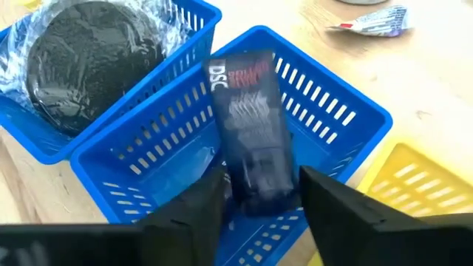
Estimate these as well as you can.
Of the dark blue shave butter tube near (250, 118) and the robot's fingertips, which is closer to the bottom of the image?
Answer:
The robot's fingertips.
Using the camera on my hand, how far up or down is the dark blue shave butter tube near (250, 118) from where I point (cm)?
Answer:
Up by 2 cm.
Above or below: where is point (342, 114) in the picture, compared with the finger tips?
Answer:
Above.
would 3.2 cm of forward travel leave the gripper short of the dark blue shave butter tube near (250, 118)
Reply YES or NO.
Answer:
NO.
